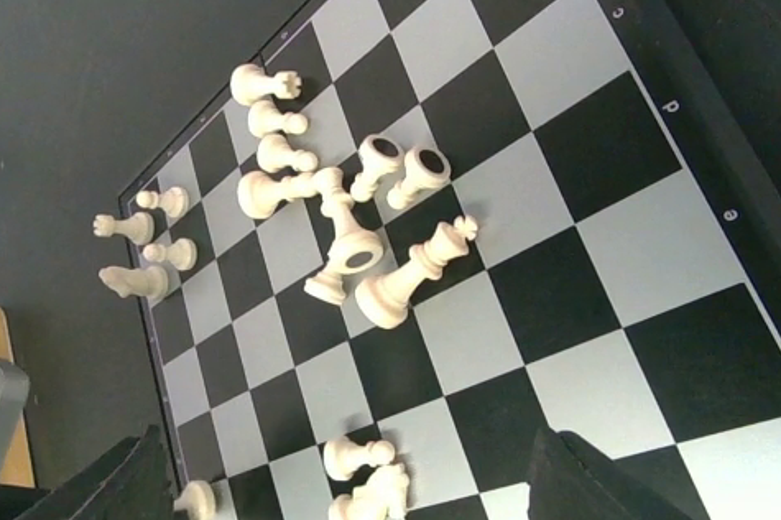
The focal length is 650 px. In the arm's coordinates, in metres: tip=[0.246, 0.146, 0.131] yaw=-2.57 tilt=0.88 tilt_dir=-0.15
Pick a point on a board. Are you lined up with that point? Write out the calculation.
Board: at (612, 310)
Spot straight below the gripper: (616, 389)
Error right in the picture ≈ 0.000 m
Error up in the picture ≈ 0.022 m
Picture right, in the arm's axes = (cos(yaw), sin(yaw)) = (cos(-2.57), sin(-2.57)) = (-0.841, -0.541)
Picture up, in the arm's axes = (-sin(yaw), cos(yaw)) = (0.541, -0.841)
Move = error right * picture right + error up * picture up = 0.000 * (-0.841, -0.541) + 0.022 * (0.541, -0.841) = (0.012, -0.019) m
Goal = tip + move = (0.246, 0.146) + (0.012, -0.019) = (0.258, 0.127) m
Length of the move = sqrt(0.012^2 + (-0.019)^2) = 0.022 m
Lined up (within 0.02 m)? 0.022 >= 0.02, so no
